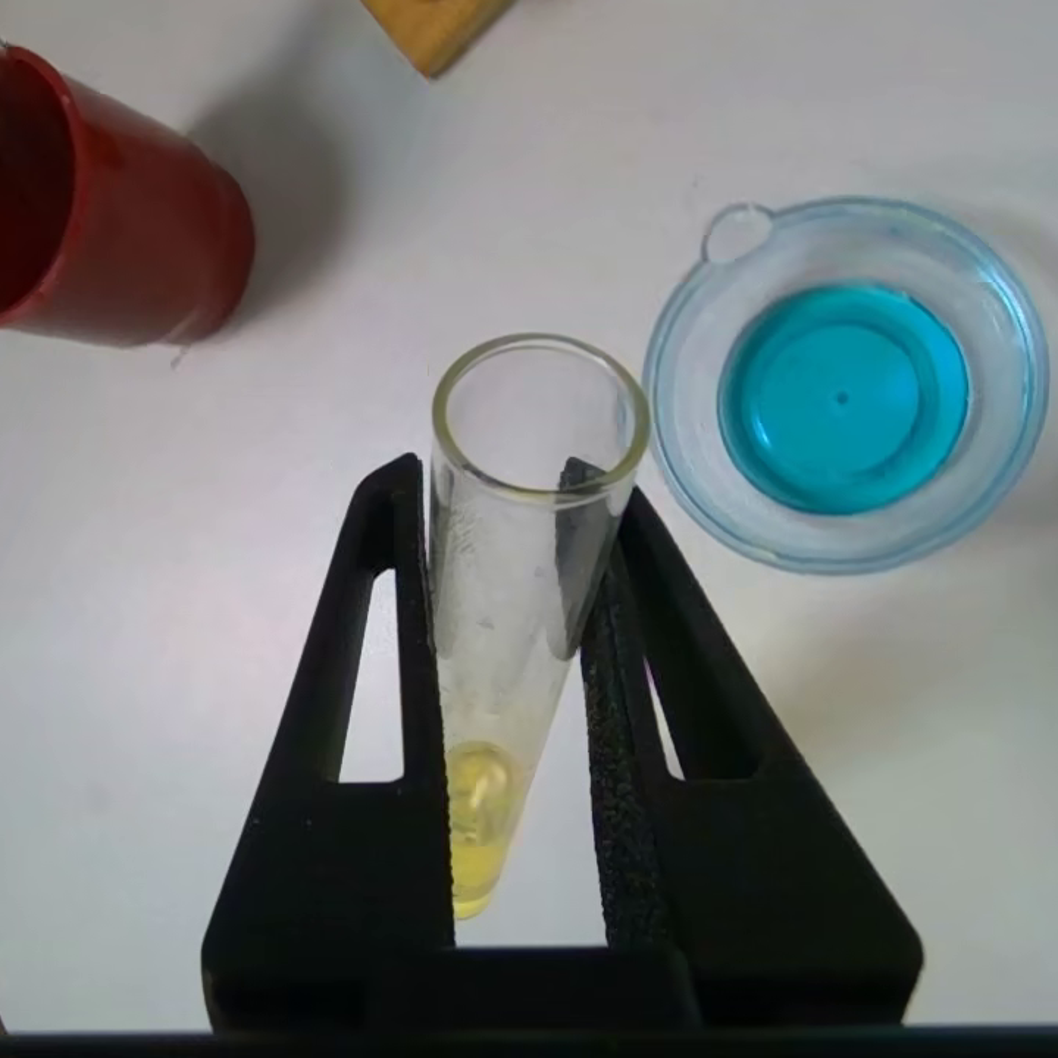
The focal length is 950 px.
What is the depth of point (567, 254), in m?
0.29
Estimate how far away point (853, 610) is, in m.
0.26
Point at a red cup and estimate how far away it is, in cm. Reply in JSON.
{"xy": [72, 225], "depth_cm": 26.1}
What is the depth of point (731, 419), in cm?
26.8
